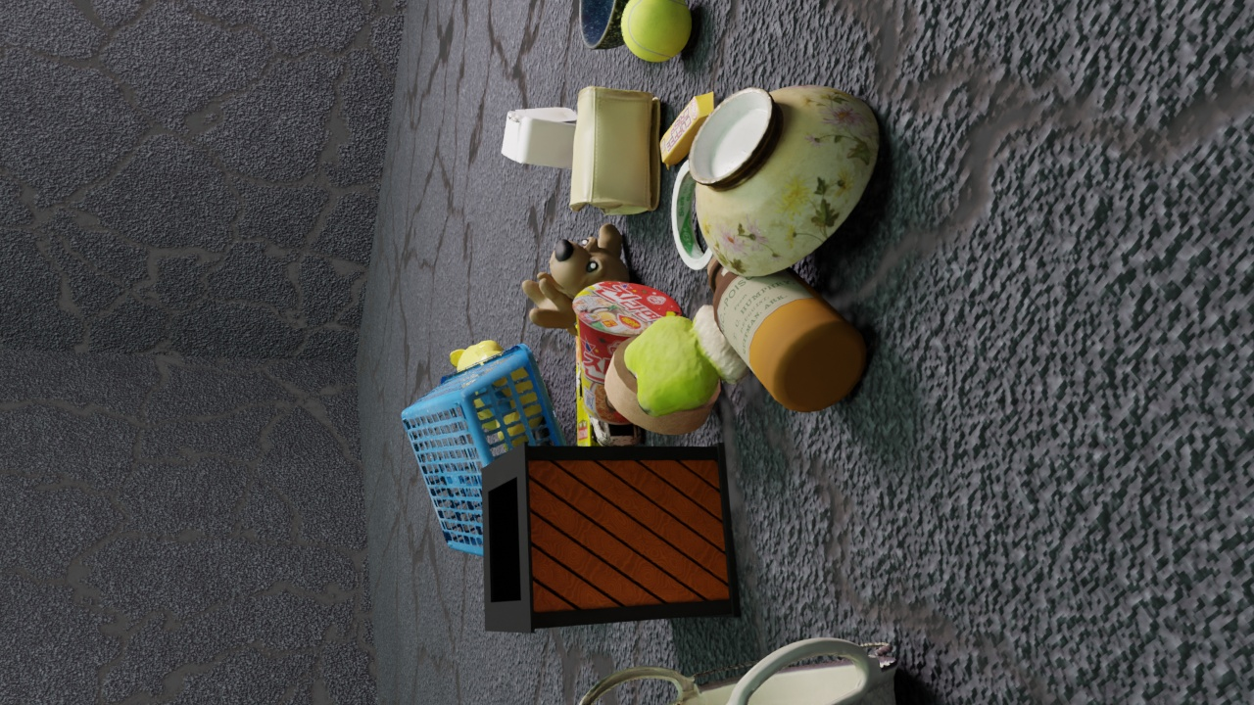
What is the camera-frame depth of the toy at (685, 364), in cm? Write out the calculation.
Edge pixels: (636, 395), (722, 333)
Physical span parallel to the image plane ≈ 8.3 cm
Apparent span = sqrt((722 - 636)^2 + (395 - 333)^2) = 106 px
Focal length ≈ 900 px
Distance from the camera = focal length * physical span / apparent span = 900 * 8.3 / 106 = 70.5 cm
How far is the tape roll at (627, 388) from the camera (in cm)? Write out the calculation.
Edge pixels: (605, 373), (708, 418)
Physical span parallel to the image plane ≈ 9.4 cm
Apparent span = sqrt((708 - 605)^2 + (418 - 373)^2) = 112 px
Distance from the camera = focal length * physical span / apparent span = 900 * 9.4 / 112 = 75.5 cm
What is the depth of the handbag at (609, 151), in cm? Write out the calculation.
Edge pixels: (615, 89), (615, 215)
Physical span parallel to the image plane ≈ 12.8 cm
Apparent span = 215 - 89 = 126 px
Distance from the camera = focal length * physical span / apparent span = 900 * 12.8 / 126 = 91.4 cm
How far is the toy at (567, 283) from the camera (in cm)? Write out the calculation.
Edge pixels: (532, 322), (621, 234)
Physical span parallel to the image plane ≈ 13.1 cm
Apparent span = sqrt((621 - 532)^2 + (322 - 234)^2) = 125 px
Distance from the camera = focal length * physical span / apparent span = 900 * 13.1 / 125 = 94.3 cm
